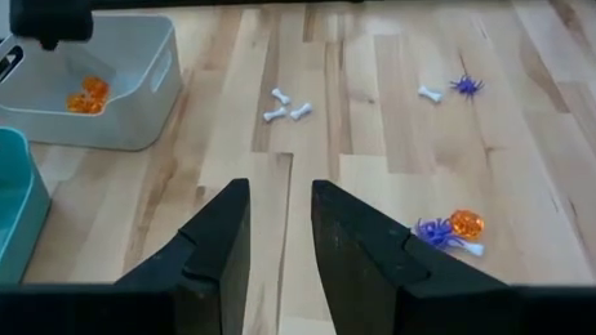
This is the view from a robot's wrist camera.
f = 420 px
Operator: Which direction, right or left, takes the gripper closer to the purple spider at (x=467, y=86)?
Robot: right
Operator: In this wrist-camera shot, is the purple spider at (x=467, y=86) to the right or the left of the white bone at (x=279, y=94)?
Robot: right
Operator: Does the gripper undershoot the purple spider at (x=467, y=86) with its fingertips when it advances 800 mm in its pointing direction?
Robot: no
